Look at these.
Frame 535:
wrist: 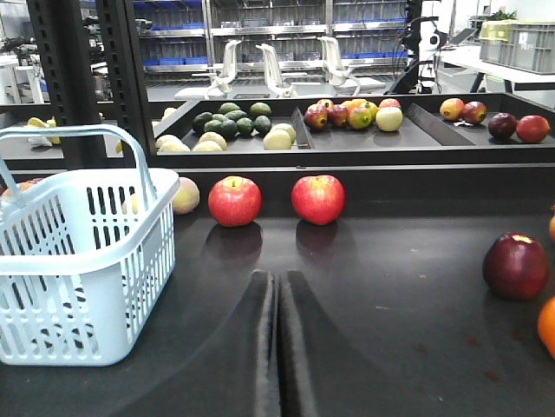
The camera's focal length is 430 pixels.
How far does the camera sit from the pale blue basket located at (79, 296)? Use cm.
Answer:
43.7 cm.
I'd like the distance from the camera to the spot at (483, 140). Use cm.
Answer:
125.4 cm.
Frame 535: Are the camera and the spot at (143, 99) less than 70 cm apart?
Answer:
No.
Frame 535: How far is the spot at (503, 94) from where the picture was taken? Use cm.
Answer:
156.8 cm.
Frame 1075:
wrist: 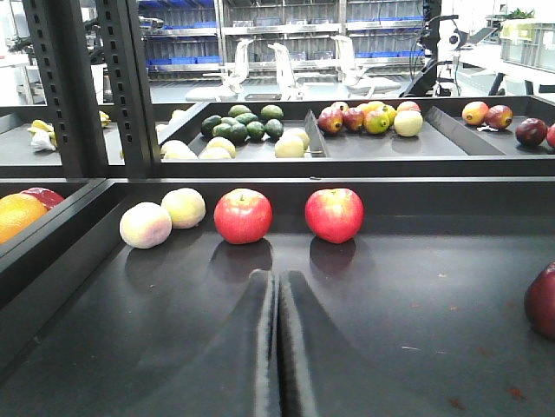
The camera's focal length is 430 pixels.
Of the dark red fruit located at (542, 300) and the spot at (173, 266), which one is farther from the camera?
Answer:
The spot at (173, 266).
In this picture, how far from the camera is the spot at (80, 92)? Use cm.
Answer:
85.3 cm.
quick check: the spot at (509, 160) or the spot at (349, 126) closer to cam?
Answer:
The spot at (509, 160).
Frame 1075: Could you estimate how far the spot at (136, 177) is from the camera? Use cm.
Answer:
87.6 cm.
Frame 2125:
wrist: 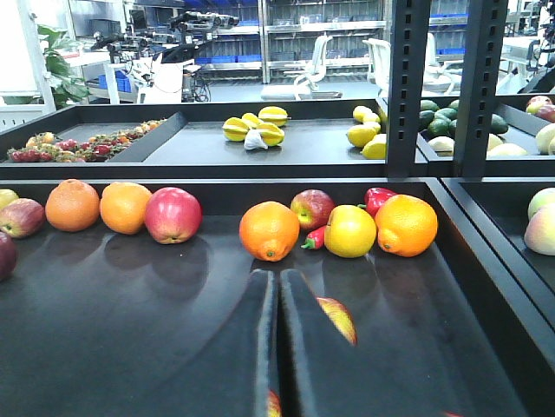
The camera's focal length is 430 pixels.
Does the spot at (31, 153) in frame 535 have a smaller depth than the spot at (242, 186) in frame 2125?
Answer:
No.
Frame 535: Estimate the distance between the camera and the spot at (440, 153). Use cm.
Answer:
95.9 cm.
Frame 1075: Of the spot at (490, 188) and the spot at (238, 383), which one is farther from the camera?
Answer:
The spot at (490, 188).
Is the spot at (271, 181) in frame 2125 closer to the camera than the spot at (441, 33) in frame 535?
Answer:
Yes.
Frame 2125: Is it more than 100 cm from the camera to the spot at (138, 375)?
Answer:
No.
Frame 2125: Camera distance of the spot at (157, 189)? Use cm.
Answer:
84.3 cm.
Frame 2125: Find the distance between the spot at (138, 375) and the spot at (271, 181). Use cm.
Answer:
44.1 cm.
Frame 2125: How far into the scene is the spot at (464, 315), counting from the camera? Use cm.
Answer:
54.3 cm.
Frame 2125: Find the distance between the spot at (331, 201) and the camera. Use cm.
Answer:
76.0 cm.
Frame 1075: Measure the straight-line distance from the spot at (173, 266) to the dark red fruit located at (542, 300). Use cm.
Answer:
49.7 cm.
